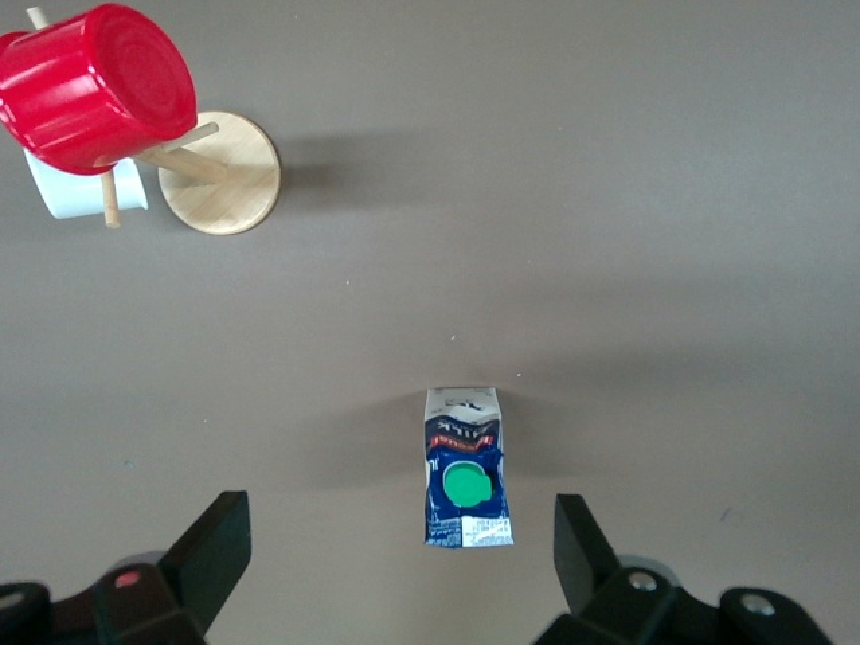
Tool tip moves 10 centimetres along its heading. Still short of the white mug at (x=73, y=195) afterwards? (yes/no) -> yes
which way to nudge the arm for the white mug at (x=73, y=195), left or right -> I'm going with left.
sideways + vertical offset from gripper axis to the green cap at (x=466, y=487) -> The sideways and vertical offset from the gripper's axis to the green cap at (x=466, y=487) is 3.4 centimetres right and 7.5 centimetres down.
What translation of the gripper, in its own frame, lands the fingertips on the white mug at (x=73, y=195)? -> It's 25.8 centimetres left, 14.1 centimetres up and 23.2 centimetres forward.
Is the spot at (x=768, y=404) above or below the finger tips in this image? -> The spot at (x=768, y=404) appears above the finger tips in the image.
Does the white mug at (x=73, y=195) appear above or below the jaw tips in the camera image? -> In the camera image, the white mug at (x=73, y=195) is above the jaw tips.
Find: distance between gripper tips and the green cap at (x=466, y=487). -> My estimate: 23.3 centimetres.
